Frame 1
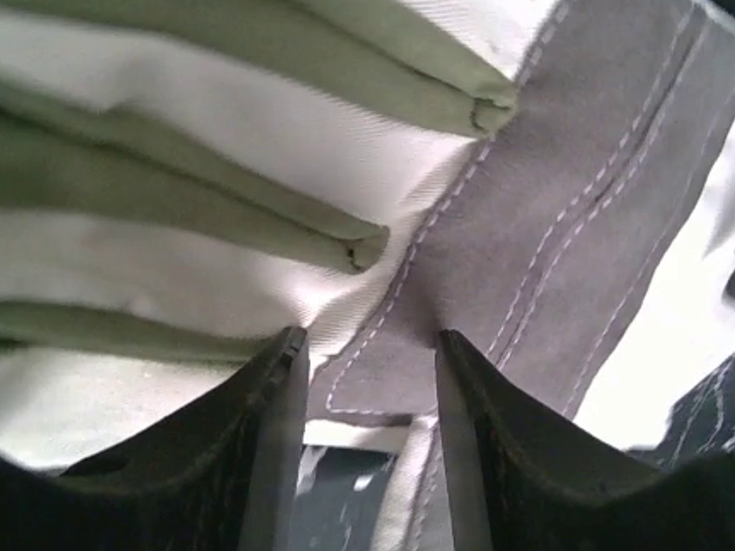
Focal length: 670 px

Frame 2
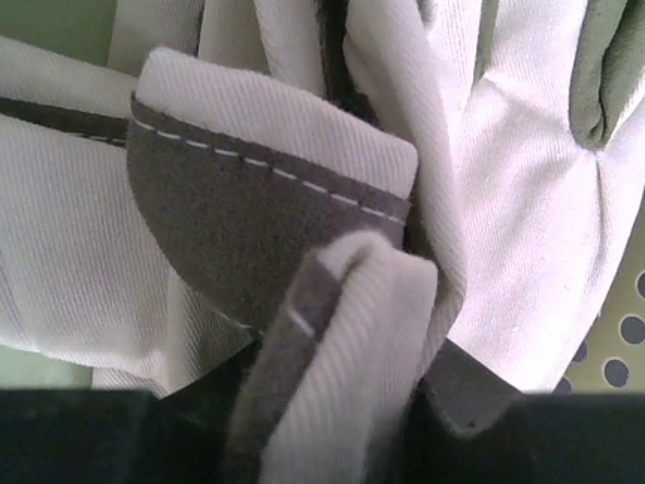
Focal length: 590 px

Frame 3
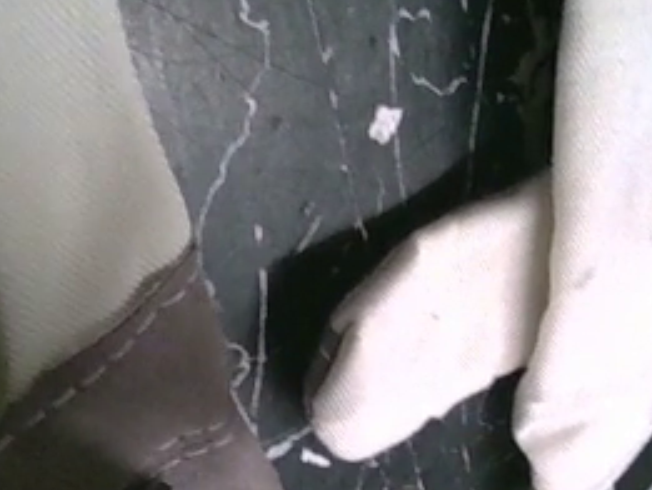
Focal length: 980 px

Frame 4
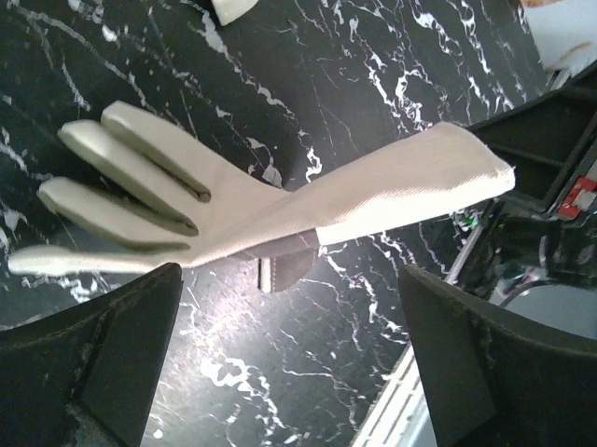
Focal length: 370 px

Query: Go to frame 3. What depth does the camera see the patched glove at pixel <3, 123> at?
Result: 9.7 cm.
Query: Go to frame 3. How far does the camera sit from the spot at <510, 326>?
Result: 19.2 cm.
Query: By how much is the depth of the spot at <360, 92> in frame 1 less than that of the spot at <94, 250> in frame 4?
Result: 10.9 cm.
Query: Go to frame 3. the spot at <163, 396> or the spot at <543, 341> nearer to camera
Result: The spot at <163, 396>.
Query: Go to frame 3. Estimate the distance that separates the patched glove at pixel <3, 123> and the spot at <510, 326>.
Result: 11.9 cm.
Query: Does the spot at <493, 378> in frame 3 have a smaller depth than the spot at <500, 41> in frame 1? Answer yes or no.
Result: No.
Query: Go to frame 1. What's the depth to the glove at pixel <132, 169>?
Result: 11.4 cm.
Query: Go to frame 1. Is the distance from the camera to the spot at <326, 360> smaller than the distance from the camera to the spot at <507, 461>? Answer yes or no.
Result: No.
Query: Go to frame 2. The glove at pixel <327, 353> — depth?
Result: 6.3 cm.
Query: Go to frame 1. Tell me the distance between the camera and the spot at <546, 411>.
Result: 9.5 cm.
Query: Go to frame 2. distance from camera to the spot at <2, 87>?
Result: 11.1 cm.
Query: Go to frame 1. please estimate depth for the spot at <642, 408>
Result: 24.0 cm.
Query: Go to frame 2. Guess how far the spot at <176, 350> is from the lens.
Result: 11.4 cm.
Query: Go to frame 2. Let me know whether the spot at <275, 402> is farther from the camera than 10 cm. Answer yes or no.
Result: No.
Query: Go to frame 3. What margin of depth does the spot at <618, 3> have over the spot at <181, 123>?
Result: 3.1 cm.
